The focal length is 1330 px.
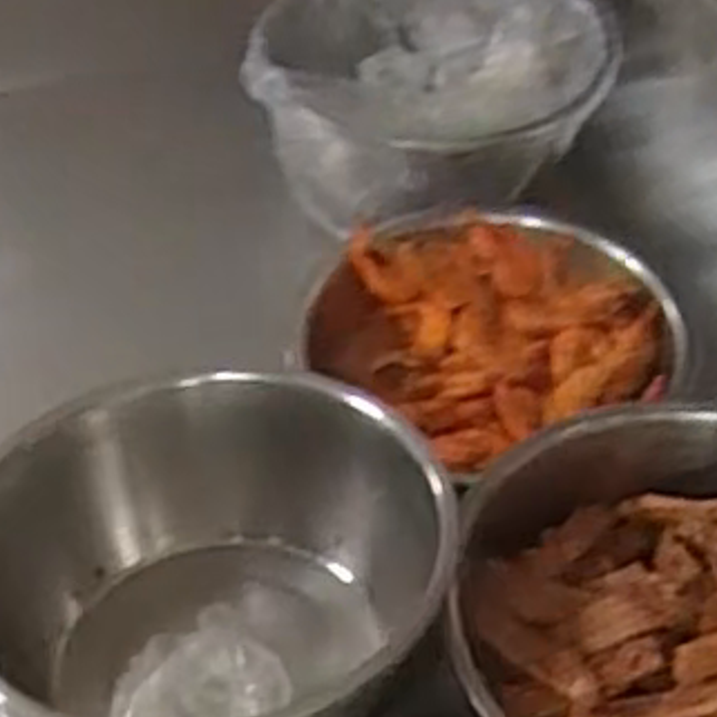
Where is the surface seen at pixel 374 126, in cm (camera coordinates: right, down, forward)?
(1.1, -16.5, 96.9)

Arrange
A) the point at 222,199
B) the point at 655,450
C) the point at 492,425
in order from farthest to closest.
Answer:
the point at 222,199
the point at 492,425
the point at 655,450

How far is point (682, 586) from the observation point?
69.8 cm

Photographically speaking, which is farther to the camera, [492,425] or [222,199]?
[222,199]

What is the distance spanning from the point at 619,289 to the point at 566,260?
0.049 m

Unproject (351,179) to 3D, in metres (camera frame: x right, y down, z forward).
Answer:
(-0.005, -0.131, 1.003)

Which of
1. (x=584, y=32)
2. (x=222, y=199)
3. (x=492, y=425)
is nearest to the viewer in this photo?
(x=492, y=425)

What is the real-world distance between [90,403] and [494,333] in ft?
0.979

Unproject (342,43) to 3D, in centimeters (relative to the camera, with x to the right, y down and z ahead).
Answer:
(-1.3, -25.1, 109.5)

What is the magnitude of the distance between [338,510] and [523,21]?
0.449m

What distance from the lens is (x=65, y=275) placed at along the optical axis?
4.165ft

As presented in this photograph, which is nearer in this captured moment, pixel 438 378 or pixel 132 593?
pixel 132 593

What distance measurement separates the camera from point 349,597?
752 millimetres

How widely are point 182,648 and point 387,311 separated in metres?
0.342

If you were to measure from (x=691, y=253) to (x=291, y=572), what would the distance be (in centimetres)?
40.5

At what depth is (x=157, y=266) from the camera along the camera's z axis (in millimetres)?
1255

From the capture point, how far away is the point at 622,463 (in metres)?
0.775

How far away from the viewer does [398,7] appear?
3.592ft

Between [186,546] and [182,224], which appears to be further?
[182,224]

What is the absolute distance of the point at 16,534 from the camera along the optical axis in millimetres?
715

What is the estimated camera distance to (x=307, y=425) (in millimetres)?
783

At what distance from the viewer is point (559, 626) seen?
706 millimetres

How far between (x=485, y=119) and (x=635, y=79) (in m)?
0.314
